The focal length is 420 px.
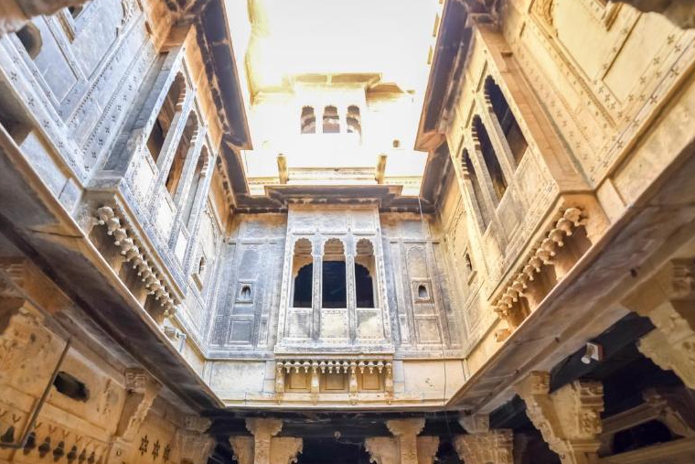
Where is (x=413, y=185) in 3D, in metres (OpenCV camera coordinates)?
(1.76, -1.29, 11.46)

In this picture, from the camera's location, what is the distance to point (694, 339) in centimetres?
374

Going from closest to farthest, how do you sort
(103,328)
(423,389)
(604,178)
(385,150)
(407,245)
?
(604,178)
(103,328)
(423,389)
(407,245)
(385,150)

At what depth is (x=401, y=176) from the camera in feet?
38.3

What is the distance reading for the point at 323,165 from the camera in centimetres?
1160

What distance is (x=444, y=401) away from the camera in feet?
26.7

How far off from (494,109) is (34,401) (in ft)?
25.0

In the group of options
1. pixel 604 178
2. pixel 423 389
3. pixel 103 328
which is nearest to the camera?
pixel 604 178

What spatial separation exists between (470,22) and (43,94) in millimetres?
6079

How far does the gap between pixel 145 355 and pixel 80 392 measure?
2.80 feet

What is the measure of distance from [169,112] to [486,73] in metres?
5.21

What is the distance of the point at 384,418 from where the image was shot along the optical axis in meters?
8.72

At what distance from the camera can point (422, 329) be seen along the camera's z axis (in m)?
9.04

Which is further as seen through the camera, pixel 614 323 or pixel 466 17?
pixel 466 17

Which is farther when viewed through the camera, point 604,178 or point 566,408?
point 566,408

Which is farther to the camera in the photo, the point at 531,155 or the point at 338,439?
the point at 338,439

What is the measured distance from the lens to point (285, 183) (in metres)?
10.4

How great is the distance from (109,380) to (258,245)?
4868 mm

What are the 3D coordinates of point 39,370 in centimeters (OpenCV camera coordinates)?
(-323, 144, 422)

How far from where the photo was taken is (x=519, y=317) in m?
5.76

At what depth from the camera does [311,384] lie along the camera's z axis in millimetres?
8156

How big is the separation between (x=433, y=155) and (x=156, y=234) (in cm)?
611

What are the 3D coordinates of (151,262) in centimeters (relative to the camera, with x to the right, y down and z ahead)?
(-239, 36, 493)
